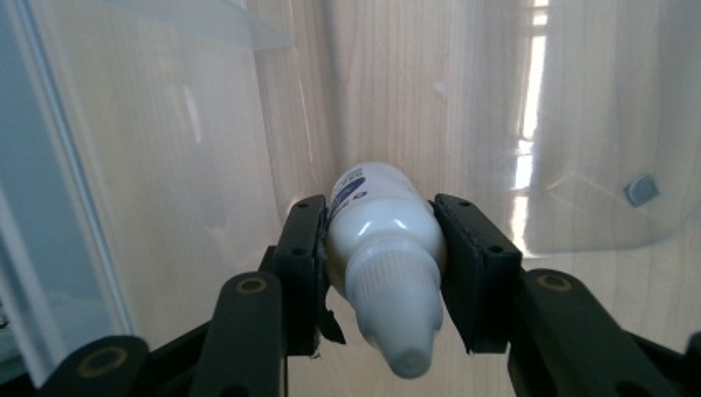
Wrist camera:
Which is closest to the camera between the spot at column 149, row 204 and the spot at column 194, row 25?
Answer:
The spot at column 194, row 25.
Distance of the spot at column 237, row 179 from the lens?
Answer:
14.9 cm.
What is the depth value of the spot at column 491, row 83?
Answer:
13.3 cm.
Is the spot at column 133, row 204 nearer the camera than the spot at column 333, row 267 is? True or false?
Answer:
False.
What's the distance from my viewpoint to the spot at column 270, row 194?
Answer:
15.0 cm.
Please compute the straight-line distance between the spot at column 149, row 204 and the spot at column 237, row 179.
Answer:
4.1 cm.
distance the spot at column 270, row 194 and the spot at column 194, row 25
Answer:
6.9 cm.
